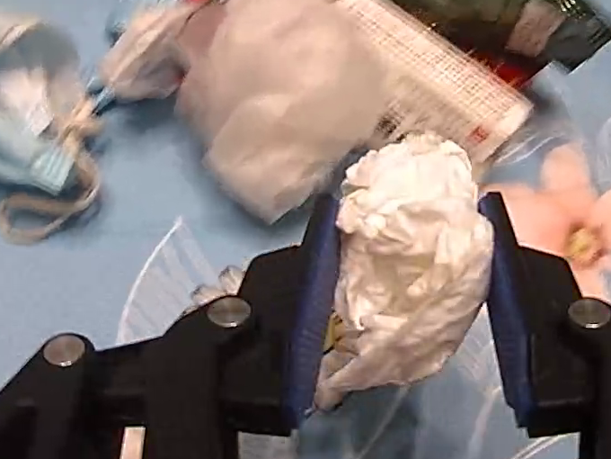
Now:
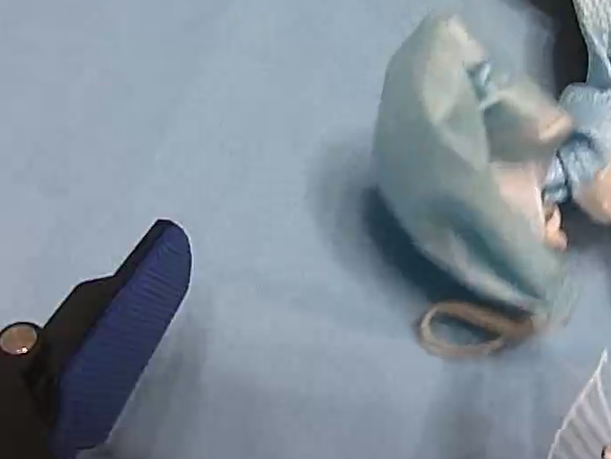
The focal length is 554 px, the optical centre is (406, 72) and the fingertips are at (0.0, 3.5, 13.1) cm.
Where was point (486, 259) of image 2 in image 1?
out of view
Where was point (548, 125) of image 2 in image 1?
[7, 32]
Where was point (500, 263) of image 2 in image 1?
out of view
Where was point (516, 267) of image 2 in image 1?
[5, 151]
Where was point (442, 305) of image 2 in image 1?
[7, 201]
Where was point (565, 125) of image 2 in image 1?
[27, 27]
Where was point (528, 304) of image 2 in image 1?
[28, 179]
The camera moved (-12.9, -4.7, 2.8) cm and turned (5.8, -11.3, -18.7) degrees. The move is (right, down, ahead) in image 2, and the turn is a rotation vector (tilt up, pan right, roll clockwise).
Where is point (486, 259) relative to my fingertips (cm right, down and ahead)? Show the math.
In image 1: out of view, so can't triangulate
Estimated depth ≈ 13.6 cm
Right of the camera ≈ 2.1 cm
Down from the camera ≈ 4.8 cm
From the fingertips = (right, down, depth) − fingertips = (2.1, 4.8, 13.6) − (0.0, 3.5, 13.1) = (2.1, 1.3, 0.5) cm
Would the fingertips close on that exact spot? maybe
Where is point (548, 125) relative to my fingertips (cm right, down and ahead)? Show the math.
In image 1: (7, 32)
Lens distortion: too large to triangulate
Estimated depth ≈ 14.6 cm
Right of the camera ≈ 3.9 cm
Down from the camera ≈ 1.4 cm
From the fingertips = (right, down, depth) − fingertips = (3.9, 1.4, 14.6) − (0.0, 3.5, 13.1) = (3.9, -2.1, 1.5) cm
Would the fingertips close on that exact spot? no
